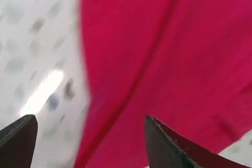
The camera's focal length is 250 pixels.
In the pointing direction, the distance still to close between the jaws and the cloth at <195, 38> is 11.4 cm.
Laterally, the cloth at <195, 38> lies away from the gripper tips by 10.1 cm right.
